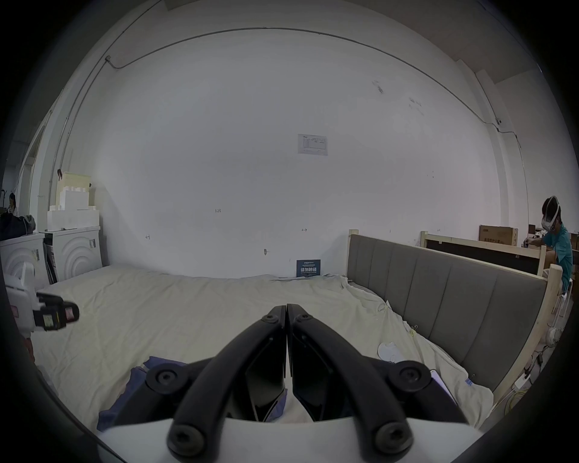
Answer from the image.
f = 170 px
farther from camera: the surface at (305,325) or the surface at (292,196)?
1) the surface at (305,325) 2) the surface at (292,196)
2)
how far away is the surface at (287,235) from the surface at (251,99)
1) 1.12 meters 2) 2.32 meters 3) 4.80 meters 4) 9.95 meters
1)
For this image, determine the depth of the surface at (287,235).
1) 1.19 meters 2) 0.62 meters
1)
Distance, the surface at (292,196) to the surface at (380,320)?
1) 0.92 meters 2) 0.65 meters
1)
Can you tell me whether the surface at (380,320) or the surface at (435,285) is closer to the camera?
1) the surface at (435,285) 2) the surface at (380,320)
1)
What's the distance between the surface at (435,285) and the surface at (271,153)?
1) 1.19 meters 2) 0.70 meters 3) 0.41 meters
1)
What's the distance to the surface at (271,153) from the camera position?
1) 2.25 meters 2) 4.45 meters 3) 1.13 meters
3)
In this picture, how far from the camera is the surface at (251,99)?
1) 1.89 meters 2) 1.08 meters
2)
